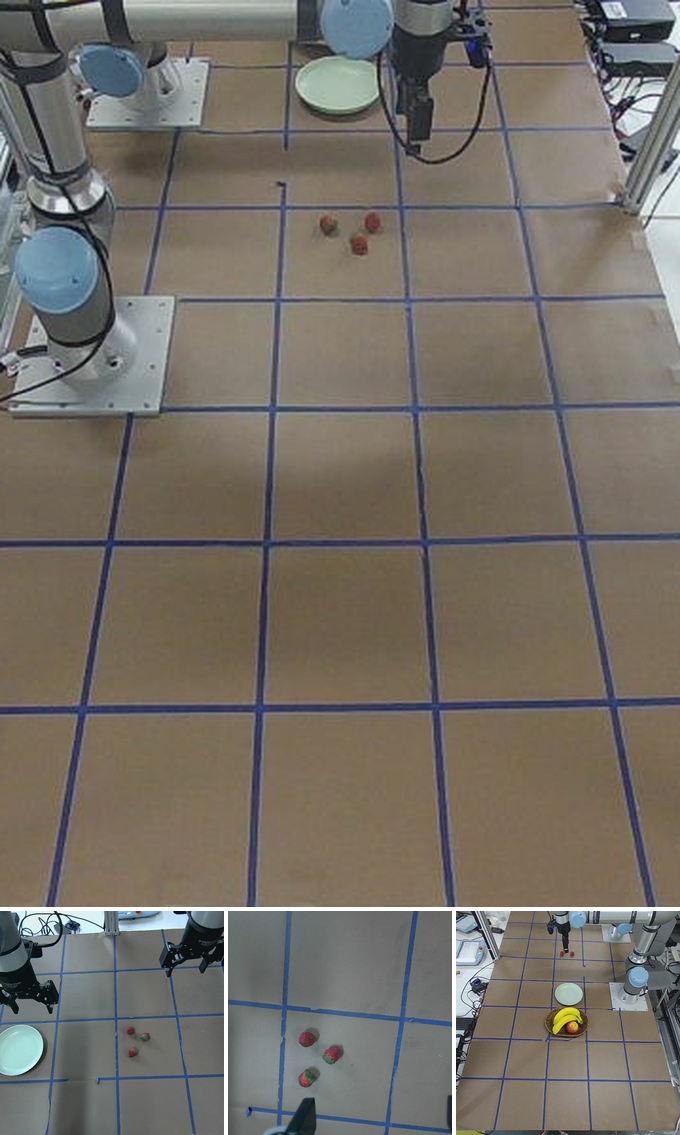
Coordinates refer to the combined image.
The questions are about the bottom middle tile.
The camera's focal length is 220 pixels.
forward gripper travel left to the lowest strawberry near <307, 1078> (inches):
10.7
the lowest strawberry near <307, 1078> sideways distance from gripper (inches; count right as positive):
-5.1
